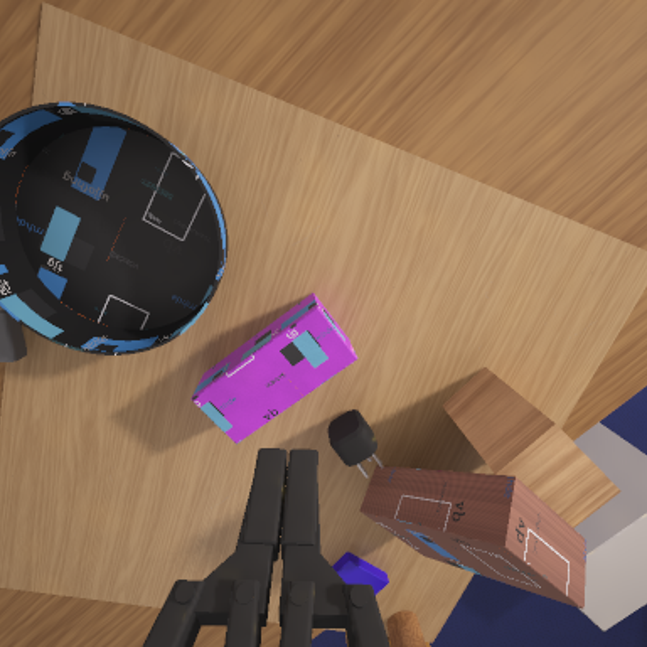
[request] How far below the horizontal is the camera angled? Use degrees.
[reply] 71 deg
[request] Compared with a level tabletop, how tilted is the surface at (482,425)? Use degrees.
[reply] 90 deg
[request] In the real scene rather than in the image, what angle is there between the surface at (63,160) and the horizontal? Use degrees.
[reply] 0 deg
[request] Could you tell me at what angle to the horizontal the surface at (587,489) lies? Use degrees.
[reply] 0 deg
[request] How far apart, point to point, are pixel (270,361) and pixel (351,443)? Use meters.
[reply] 0.080 m
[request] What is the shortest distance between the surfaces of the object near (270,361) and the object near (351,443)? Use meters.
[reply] 0.043 m
